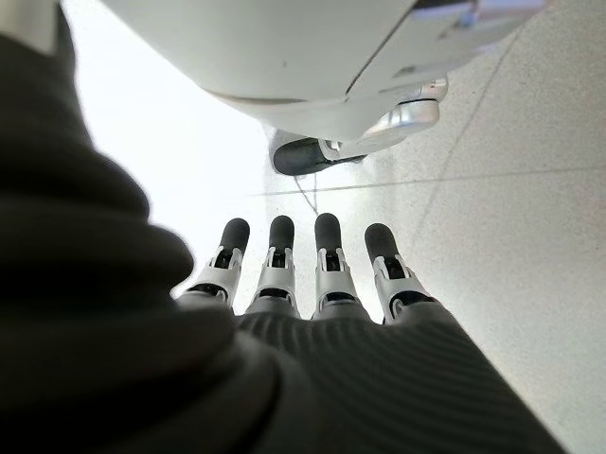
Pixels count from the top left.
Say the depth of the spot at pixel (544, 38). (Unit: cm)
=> 47.1cm
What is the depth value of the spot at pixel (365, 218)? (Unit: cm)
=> 56.6cm
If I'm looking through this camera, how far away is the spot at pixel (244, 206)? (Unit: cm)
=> 56.4cm
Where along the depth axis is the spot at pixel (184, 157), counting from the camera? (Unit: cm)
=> 54.8cm
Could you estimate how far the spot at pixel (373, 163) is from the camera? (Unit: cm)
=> 54.8cm
